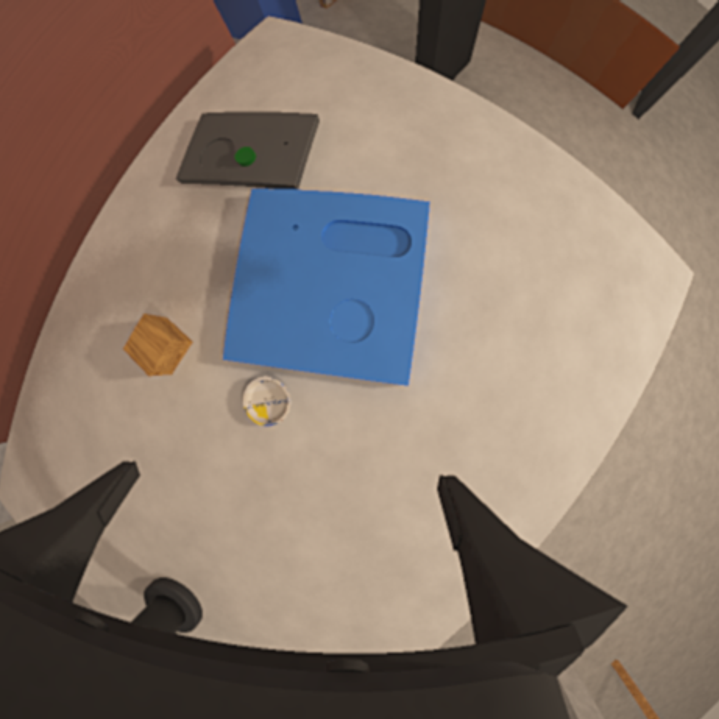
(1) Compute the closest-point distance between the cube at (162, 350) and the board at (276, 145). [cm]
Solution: 17.0 cm
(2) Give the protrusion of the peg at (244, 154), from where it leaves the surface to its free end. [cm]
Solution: 1.0 cm
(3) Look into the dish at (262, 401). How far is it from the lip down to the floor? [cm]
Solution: 1.0 cm
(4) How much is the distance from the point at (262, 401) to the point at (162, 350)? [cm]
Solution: 12.0 cm
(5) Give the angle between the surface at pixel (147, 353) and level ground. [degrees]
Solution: 0°
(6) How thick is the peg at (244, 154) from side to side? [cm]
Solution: 2.3 cm
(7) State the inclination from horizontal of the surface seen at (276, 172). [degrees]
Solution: 0°
